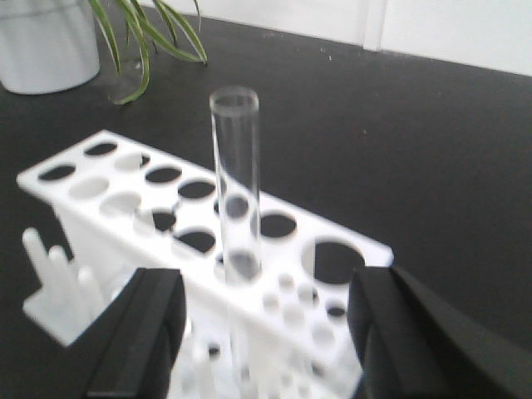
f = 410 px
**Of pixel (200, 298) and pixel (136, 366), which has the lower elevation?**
Pixel (200, 298).

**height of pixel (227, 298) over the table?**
About 95 millimeters.

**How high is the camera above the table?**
About 254 millimeters.

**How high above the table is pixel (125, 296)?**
About 176 millimeters.

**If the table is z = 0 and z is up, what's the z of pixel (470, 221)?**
About 0 millimeters.

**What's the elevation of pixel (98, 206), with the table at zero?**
About 96 millimeters.

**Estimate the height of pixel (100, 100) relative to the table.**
About 0 millimeters.

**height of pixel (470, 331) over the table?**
About 184 millimeters.

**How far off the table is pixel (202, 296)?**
About 90 millimeters.

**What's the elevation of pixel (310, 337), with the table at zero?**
About 92 millimeters.

